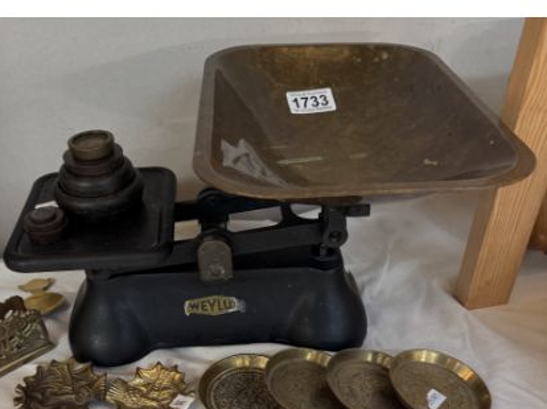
Estimate how far from the lens the cast iron balance scale near <258, 166> is. [cm] Answer: 74.1 centimetres.
Work out how far the 1733 number tag near <311, 100> is from the camera's viewpoint. [cm] Answer: 82.8 centimetres.
The round brass plate near <440, 387> is how far from the camera, in cm? Answer: 75.5 centimetres.
